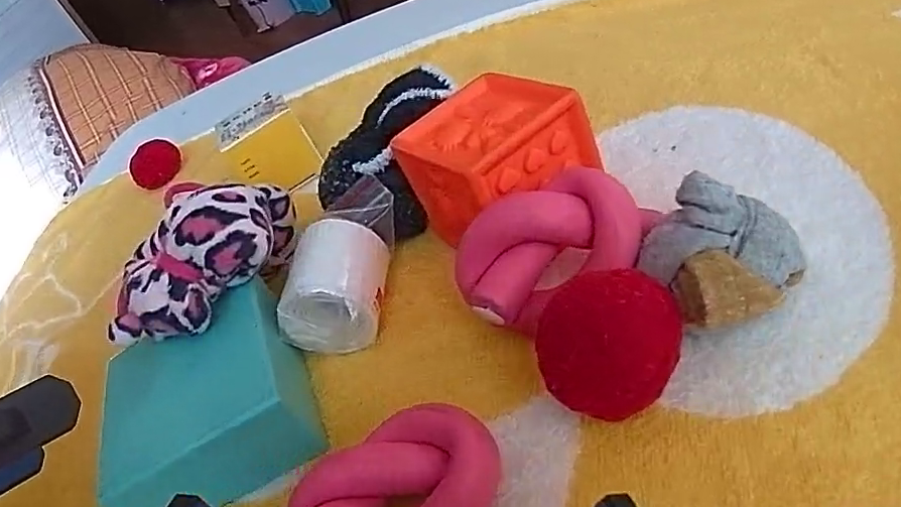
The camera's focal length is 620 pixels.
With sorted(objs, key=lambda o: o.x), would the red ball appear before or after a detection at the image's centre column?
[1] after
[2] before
[1]
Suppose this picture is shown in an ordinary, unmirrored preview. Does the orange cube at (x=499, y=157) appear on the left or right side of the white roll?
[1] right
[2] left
[1]
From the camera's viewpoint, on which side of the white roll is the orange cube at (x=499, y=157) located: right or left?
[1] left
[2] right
[2]
